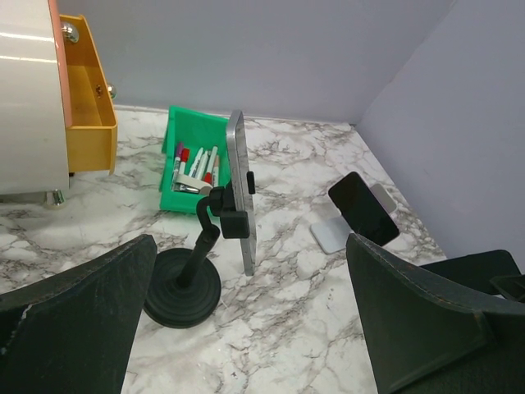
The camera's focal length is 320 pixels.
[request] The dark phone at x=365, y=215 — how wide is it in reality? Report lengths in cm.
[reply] roughly 6.9 centimetres
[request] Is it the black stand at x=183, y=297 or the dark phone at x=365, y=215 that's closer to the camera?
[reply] I'd say the black stand.
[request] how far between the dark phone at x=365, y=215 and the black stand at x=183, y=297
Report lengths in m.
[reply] Close to 0.350 metres.
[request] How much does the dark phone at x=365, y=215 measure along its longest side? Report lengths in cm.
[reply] around 14.2 centimetres
